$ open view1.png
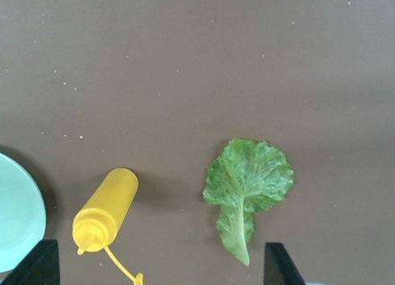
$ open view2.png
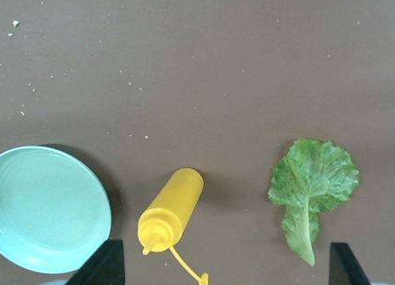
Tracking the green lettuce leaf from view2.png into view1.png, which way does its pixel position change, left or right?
left

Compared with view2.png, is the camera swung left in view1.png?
no

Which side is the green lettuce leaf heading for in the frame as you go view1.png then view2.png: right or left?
right

